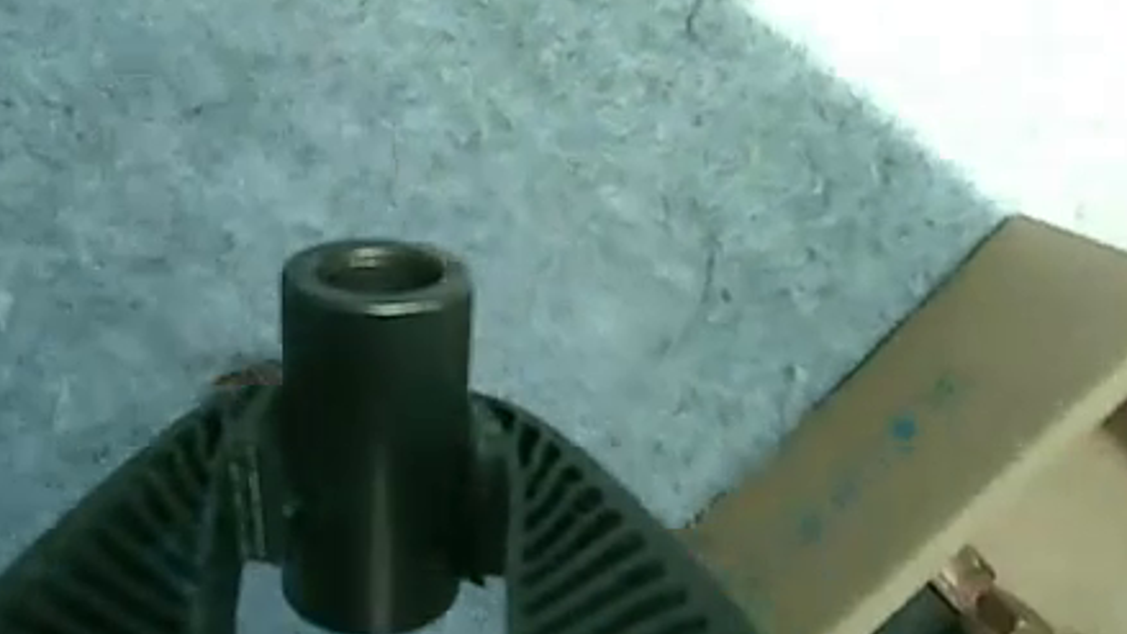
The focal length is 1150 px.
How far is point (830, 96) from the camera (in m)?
0.213
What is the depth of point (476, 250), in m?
0.214
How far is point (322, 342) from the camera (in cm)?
10.5
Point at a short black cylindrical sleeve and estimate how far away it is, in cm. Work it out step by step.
Position in the image: (376, 458)
Edges: (281, 438), (473, 438)
Apparent span = 473 - 281 = 192 px
True span ≈ 1.8 cm
Distance from the camera = focal length × true span / apparent span = 1150 × 1.8 / 192 = 10.8 cm
